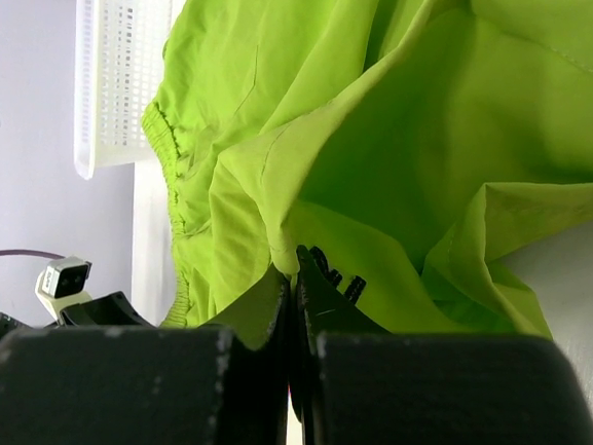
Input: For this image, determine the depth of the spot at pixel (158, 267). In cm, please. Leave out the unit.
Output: 61.9
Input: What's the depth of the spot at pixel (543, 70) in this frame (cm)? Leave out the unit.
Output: 16.3
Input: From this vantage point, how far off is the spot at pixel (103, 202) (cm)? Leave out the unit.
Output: 83.1
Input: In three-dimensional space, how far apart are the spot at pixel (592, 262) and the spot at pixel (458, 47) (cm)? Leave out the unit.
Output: 10.4
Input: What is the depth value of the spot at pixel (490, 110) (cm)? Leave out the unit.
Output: 17.8
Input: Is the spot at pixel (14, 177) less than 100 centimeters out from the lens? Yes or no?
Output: Yes.
